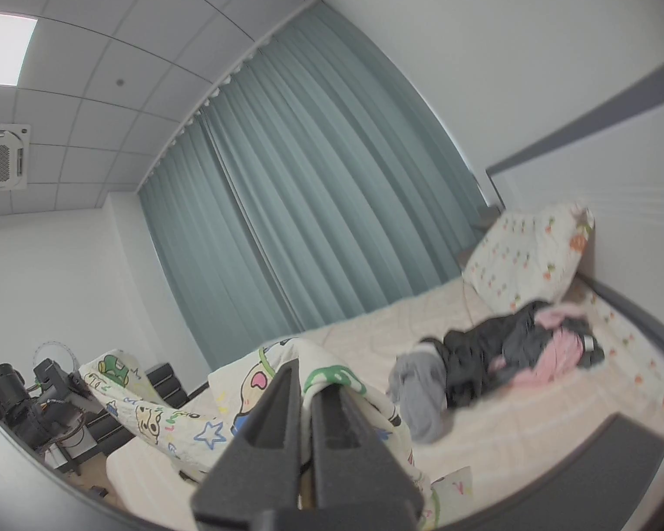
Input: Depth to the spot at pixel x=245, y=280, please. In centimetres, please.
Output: Around 202.3 cm.
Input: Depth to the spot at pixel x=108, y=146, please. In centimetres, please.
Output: Around 145.4 cm.
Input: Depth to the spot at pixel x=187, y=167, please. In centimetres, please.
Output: Around 200.6 cm.
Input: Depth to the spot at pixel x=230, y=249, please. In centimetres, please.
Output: Around 201.0 cm.
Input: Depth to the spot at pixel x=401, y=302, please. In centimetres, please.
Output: Around 132.8 cm.
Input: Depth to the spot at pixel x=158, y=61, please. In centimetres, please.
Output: Around 104.9 cm.
